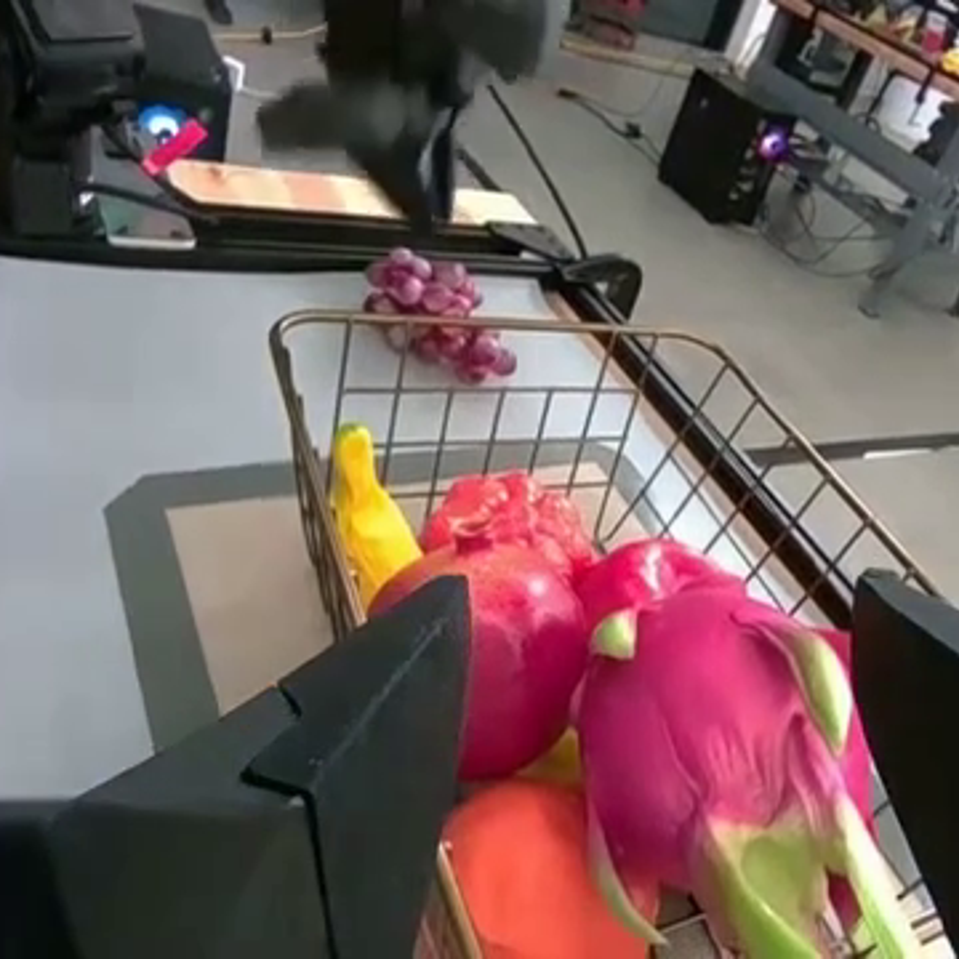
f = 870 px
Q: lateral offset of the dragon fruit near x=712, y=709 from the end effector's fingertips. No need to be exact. 2 cm right
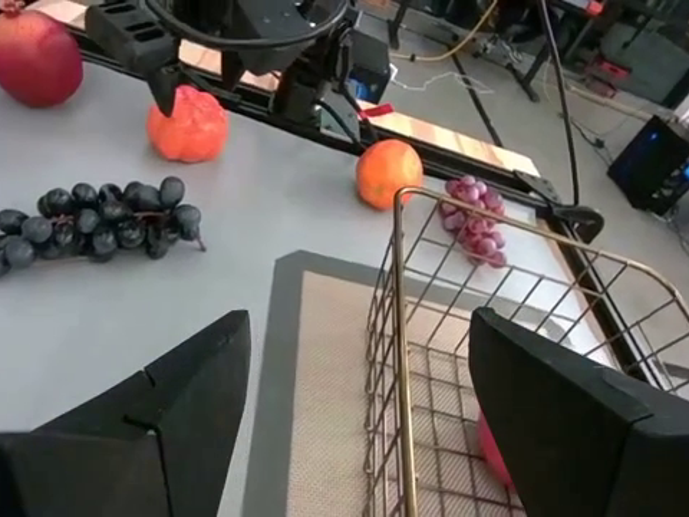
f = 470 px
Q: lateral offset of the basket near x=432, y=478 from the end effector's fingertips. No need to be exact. 6 cm right
